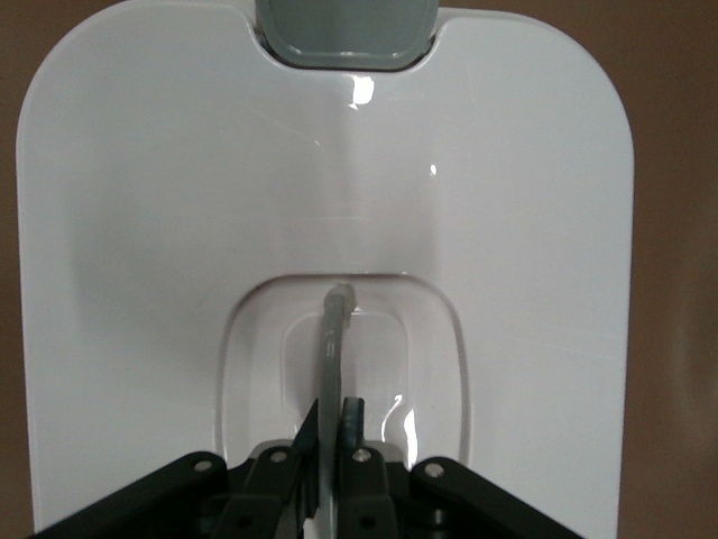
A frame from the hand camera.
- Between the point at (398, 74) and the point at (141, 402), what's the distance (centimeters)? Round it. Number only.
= 15
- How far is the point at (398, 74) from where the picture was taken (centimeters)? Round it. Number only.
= 15
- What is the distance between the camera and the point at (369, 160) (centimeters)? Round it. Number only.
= 16
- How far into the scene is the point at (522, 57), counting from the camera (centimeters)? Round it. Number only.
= 16
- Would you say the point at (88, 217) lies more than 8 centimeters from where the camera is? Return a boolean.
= true
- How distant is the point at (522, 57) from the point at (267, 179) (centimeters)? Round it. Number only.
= 10
